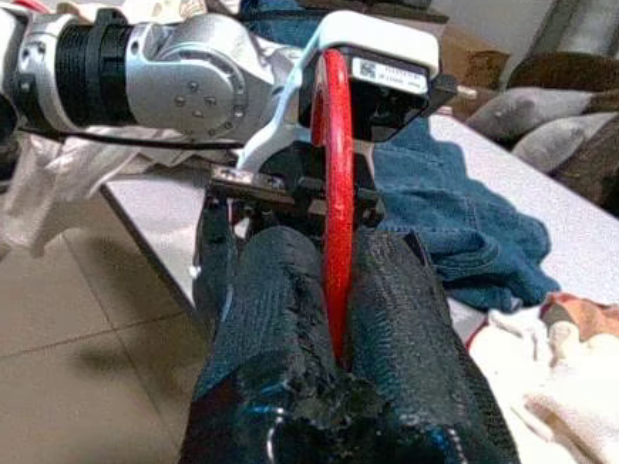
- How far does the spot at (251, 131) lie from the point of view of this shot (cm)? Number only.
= 31.6
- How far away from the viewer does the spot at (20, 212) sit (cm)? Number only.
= 66.0
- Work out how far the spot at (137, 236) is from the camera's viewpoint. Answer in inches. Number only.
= 20.0
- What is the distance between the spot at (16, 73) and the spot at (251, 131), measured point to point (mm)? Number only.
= 129
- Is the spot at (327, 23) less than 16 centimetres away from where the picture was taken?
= No
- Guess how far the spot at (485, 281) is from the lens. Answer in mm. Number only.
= 573
